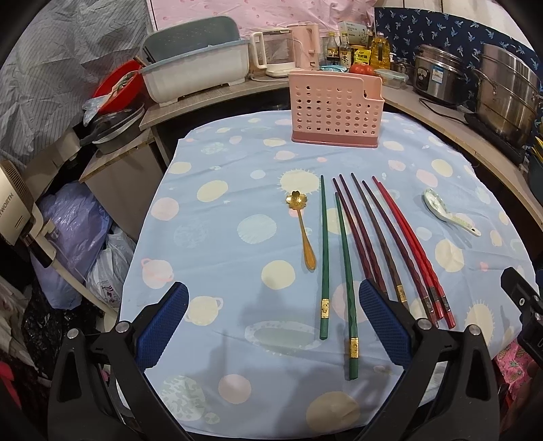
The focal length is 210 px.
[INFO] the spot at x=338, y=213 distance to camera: 27 centimetres
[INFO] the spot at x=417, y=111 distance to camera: 49 centimetres
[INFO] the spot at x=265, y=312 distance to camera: 19 centimetres
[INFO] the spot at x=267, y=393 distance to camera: 14 centimetres
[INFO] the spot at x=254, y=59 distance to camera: 66 centimetres
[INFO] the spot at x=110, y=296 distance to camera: 69 centimetres
